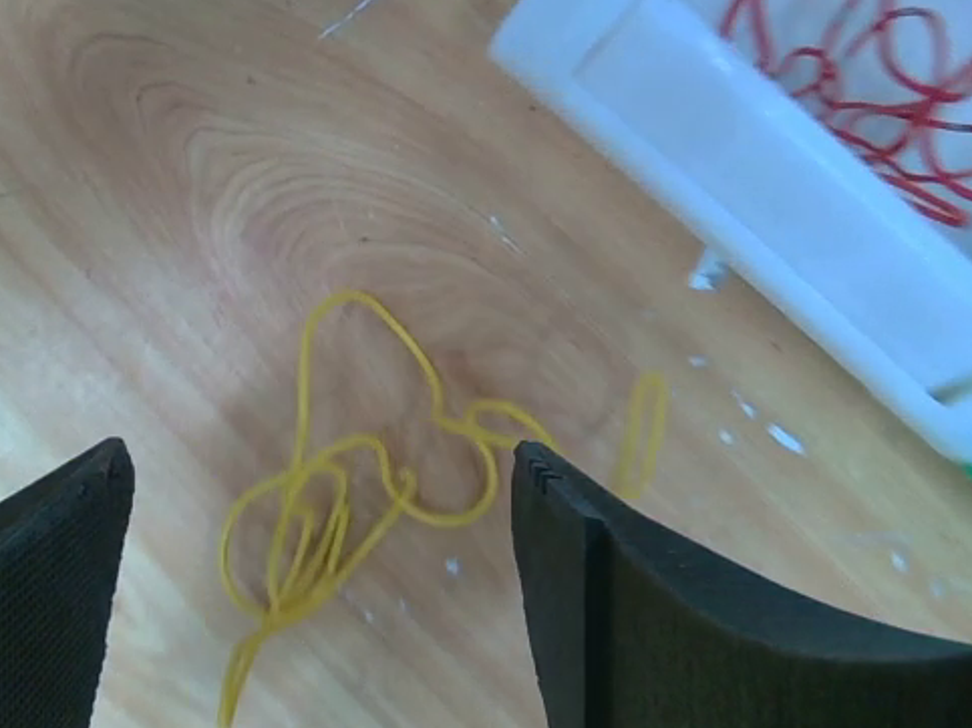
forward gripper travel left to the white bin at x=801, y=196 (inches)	1.3
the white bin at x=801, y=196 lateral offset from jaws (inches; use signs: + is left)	-3.2
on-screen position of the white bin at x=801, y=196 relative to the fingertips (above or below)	above
